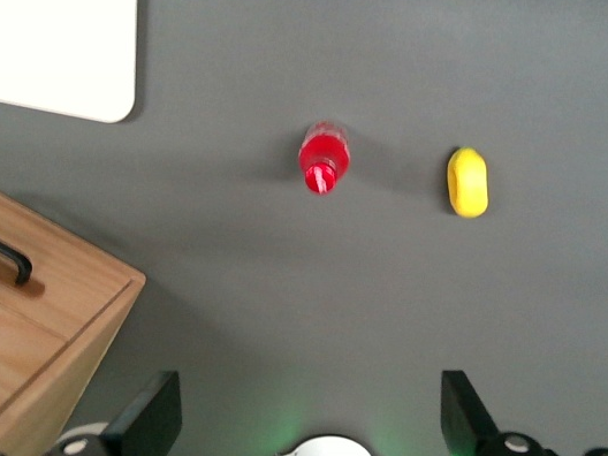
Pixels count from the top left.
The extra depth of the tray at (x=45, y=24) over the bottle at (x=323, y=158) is 0.136 m.
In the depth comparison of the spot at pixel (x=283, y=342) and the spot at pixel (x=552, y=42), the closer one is the spot at pixel (x=552, y=42).
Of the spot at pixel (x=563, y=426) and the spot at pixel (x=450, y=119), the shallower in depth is the spot at pixel (x=450, y=119).
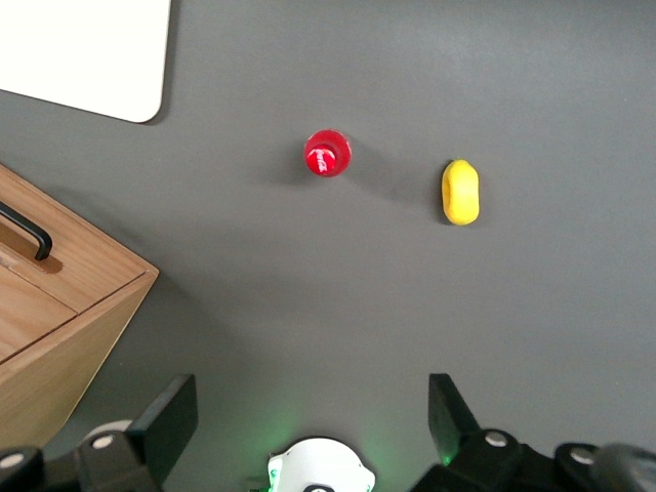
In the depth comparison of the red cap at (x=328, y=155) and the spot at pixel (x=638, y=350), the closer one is the red cap at (x=328, y=155).
